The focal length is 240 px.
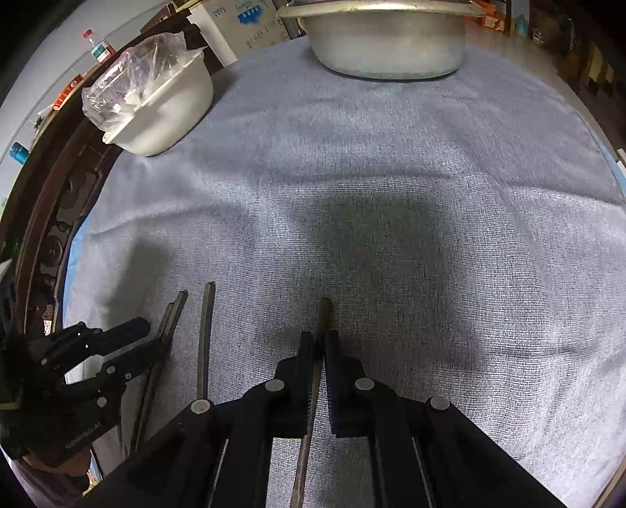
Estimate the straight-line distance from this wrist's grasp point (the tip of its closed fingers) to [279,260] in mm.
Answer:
54

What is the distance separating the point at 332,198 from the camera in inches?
5.76

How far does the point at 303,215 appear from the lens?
0.15m

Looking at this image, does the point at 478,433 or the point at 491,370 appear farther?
the point at 491,370

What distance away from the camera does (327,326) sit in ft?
0.41

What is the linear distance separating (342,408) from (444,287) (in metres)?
0.08

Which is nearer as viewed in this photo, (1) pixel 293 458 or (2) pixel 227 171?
(1) pixel 293 458

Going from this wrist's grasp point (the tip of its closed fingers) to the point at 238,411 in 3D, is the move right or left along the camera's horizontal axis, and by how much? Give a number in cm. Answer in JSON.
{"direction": "left", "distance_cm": 2.6}

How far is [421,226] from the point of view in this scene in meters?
0.13

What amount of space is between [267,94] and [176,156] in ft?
0.42

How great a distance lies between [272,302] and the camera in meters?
0.14

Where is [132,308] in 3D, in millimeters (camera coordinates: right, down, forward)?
(-173, 31, 176)

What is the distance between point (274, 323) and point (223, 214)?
9.4 cm

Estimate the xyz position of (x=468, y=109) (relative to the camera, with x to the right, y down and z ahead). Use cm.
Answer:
(13.1, -14.5, 14.0)

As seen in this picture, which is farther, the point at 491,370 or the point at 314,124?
the point at 314,124

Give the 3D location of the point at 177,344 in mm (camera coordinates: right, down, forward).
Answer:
(-102, 51, 150)

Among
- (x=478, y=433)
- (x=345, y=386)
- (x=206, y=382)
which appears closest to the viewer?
(x=478, y=433)

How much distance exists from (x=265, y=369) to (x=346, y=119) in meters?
0.19

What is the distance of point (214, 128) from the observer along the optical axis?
8.47 inches

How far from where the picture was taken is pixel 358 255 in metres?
0.13

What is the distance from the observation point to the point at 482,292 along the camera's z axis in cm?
10.8

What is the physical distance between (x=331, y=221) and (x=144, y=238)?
19.2 cm

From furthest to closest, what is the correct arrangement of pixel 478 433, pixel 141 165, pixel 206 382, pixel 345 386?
pixel 141 165 > pixel 206 382 > pixel 345 386 > pixel 478 433

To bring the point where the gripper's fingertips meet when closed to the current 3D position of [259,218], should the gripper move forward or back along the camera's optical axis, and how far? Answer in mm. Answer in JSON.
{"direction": "forward", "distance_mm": 29}

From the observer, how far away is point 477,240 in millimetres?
115

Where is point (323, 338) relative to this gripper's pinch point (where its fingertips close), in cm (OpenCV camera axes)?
(0.2, -0.3, -0.5)
